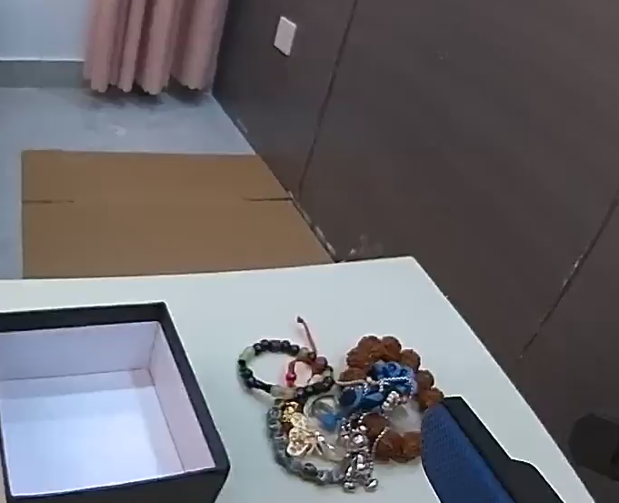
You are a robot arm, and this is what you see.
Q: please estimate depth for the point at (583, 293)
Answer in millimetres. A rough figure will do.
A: approx. 723 mm
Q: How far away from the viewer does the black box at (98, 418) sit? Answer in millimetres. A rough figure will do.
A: approx. 295 mm
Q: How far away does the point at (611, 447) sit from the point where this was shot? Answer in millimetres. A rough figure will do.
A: approx. 155 mm
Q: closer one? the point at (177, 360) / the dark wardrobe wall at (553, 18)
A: the point at (177, 360)
